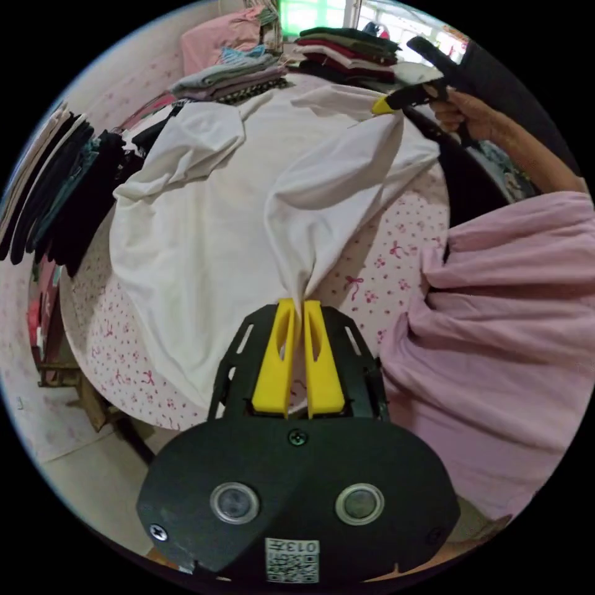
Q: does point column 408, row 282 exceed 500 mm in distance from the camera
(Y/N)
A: N
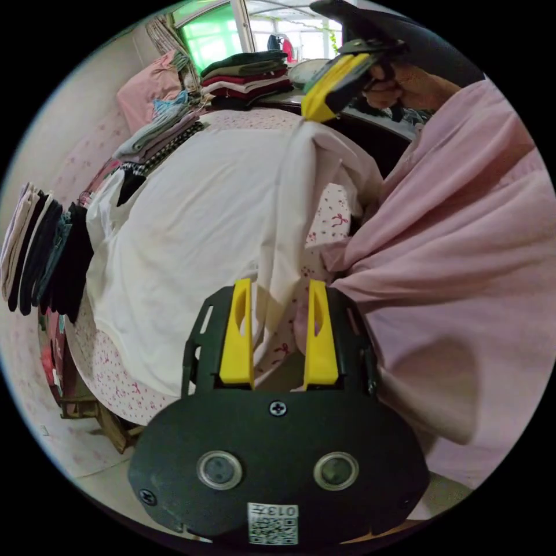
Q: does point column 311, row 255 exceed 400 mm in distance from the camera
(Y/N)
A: N
